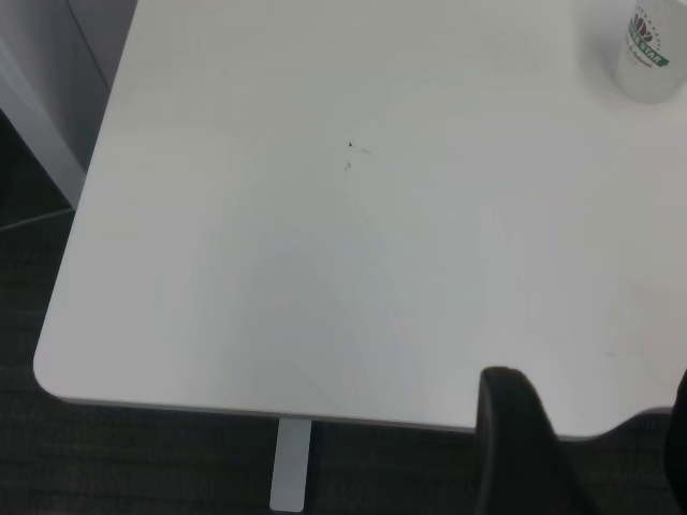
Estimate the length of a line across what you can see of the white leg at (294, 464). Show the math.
Real size ≈ 5.8 cm
Endpoints: (274, 463), (306, 466)
Size in the image = √((306 − 274)² + (466 − 463)²) = 32 px
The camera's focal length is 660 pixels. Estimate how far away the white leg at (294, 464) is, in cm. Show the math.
Depth = focal length × real size / size in the image = 660 × 5.8 / 32 = 119.6 cm
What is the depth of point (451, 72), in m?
0.593
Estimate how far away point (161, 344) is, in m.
0.483
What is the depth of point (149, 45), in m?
0.603
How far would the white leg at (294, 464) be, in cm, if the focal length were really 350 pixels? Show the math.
Depth = focal length × real size / size in the image = 350 × 5.8 / 32 = 63.4 cm
